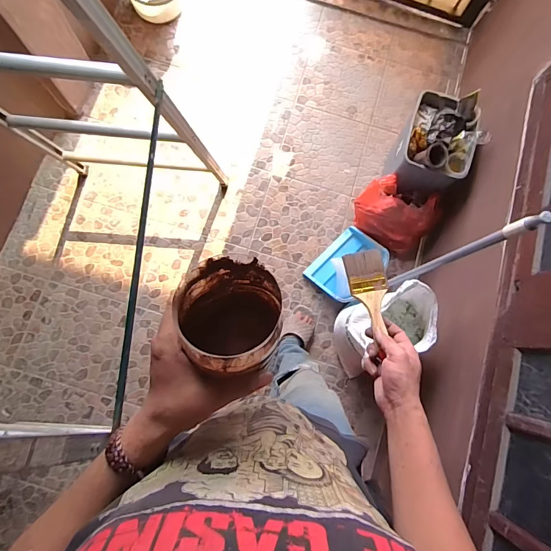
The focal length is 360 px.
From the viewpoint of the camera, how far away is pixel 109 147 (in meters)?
1.611

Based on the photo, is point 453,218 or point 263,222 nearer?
point 453,218

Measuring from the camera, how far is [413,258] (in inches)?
59.41

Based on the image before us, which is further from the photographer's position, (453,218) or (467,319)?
(453,218)

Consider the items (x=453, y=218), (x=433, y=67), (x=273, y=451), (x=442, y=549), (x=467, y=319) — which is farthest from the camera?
(x=433, y=67)

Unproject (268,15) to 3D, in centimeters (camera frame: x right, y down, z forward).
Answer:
(-3.4, -124.2, 173.2)

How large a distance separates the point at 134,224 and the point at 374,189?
978 mm

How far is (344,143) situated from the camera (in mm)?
1614

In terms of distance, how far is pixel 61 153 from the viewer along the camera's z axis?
131.3 centimetres

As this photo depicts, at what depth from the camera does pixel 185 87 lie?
5.419 feet

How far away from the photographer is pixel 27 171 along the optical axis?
149.5cm

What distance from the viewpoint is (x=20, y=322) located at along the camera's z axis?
57.88 inches

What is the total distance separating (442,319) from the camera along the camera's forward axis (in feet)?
3.651

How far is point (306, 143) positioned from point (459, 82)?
2.715 feet

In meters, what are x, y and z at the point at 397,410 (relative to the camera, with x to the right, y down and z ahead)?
(0.159, 0.175, 0.472)

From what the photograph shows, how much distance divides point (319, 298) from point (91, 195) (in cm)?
104.4

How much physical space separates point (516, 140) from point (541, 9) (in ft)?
1.663

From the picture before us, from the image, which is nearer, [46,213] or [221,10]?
[46,213]

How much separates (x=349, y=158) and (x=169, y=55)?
95.9 cm

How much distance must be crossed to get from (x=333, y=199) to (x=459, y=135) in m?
0.534

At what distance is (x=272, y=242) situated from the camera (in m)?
1.494

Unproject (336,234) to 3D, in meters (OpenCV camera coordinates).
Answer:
(0.253, -0.173, 1.517)

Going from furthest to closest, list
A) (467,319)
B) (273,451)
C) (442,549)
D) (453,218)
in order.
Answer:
(453,218)
(467,319)
(442,549)
(273,451)
